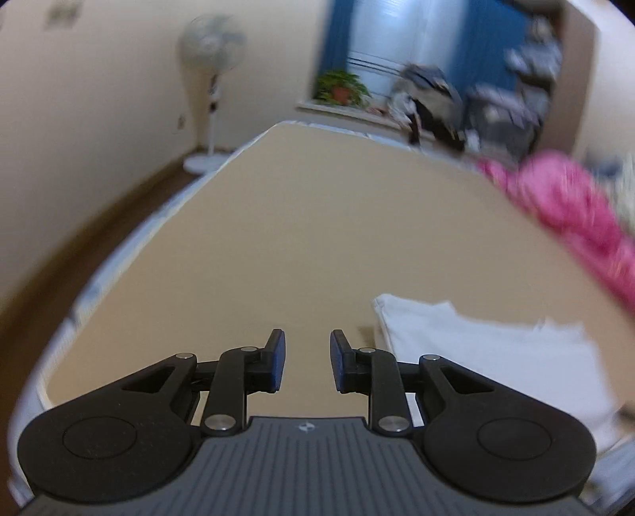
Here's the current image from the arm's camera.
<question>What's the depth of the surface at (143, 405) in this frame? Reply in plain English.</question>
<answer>The camera is 6.3 centimeters from the surface at (143, 405).</answer>
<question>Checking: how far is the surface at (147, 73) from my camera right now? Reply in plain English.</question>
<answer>Maybe 128.2 centimeters.</answer>
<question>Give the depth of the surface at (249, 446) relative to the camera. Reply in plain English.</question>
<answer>Maybe 5.5 centimeters.</answer>
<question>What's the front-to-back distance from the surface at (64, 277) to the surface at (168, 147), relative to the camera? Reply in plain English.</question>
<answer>75.1 centimeters.</answer>
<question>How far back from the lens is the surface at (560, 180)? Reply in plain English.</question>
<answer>Somewhere near 102.9 centimeters.</answer>
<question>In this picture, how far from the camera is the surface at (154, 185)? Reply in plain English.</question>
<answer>That's 172.3 centimeters.</answer>
